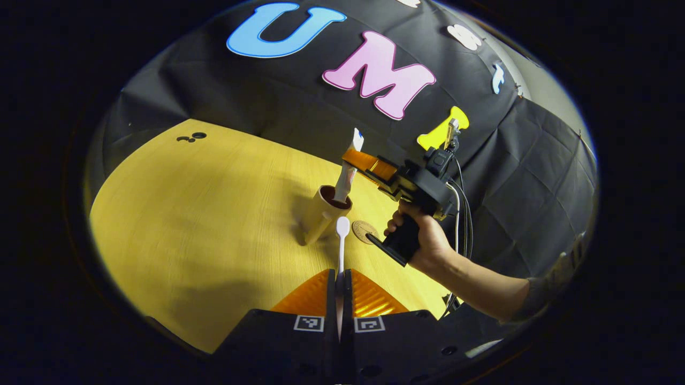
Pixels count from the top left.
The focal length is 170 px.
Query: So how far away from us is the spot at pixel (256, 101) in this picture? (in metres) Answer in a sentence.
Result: The depth is 0.426 metres.
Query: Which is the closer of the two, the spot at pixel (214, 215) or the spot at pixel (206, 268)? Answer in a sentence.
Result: The spot at pixel (206, 268) is closest.
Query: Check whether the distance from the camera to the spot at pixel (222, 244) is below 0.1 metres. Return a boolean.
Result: false
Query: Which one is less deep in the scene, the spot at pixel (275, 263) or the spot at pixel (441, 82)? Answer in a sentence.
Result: The closer one is the spot at pixel (275, 263).
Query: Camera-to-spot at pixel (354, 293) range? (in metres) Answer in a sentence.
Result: It's 0.095 metres away.
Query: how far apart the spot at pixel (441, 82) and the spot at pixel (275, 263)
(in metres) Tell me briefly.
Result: Best guess: 0.854 metres.
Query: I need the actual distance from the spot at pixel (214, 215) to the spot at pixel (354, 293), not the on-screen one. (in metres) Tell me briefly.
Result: Roughly 0.293 metres in a straight line.
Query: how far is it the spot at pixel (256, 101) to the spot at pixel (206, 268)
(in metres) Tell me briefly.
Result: About 0.543 metres.
